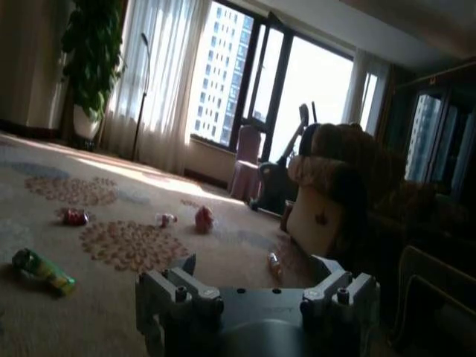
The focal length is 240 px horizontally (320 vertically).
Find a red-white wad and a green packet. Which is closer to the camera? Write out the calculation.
Red-white wad: at (204, 218), depth ~ 186.4 cm
Green packet: at (43, 269), depth ~ 87.3 cm
Compare the depths: 87.3 < 186.4
Closer to the camera: green packet
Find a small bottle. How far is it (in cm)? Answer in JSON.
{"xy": [165, 219], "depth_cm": 169.2}
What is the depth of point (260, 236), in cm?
225.5
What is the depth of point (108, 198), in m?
1.853
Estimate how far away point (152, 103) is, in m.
3.797
